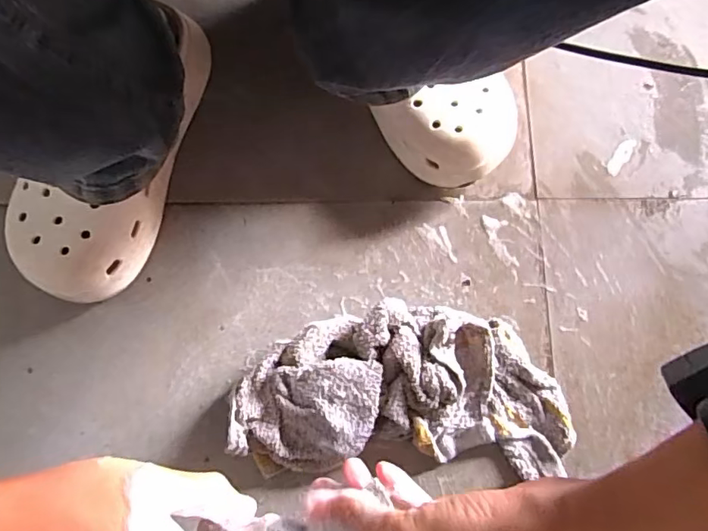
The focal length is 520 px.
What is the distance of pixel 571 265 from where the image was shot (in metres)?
0.441

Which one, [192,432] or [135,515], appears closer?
[135,515]

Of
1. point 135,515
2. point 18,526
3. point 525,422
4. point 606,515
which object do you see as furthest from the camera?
point 525,422

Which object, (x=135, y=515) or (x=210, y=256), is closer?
(x=135, y=515)

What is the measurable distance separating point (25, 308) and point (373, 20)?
1.185ft

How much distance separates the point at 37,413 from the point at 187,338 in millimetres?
126

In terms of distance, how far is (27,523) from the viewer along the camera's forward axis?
0.699 feet

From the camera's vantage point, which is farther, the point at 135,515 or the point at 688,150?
the point at 688,150

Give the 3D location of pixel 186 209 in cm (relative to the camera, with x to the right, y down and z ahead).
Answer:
(-14.5, -4.8, 45.0)

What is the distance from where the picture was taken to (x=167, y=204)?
1.470ft

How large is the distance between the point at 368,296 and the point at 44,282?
0.818 feet

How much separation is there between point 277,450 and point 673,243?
368mm

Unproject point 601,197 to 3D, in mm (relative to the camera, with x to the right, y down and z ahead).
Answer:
(218, -60, 456)

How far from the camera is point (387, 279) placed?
17.30 inches

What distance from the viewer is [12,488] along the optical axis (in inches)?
8.63

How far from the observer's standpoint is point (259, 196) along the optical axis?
462 millimetres

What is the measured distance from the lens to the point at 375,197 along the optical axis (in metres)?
0.458

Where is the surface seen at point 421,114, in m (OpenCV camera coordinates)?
(0.054, -0.121, 0.416)

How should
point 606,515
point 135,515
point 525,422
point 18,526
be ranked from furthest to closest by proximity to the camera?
1. point 525,422
2. point 135,515
3. point 18,526
4. point 606,515

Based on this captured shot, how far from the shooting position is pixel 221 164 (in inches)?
18.52

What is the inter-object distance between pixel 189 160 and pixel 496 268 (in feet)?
0.940

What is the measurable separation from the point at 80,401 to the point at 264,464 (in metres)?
0.156

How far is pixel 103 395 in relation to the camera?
411mm
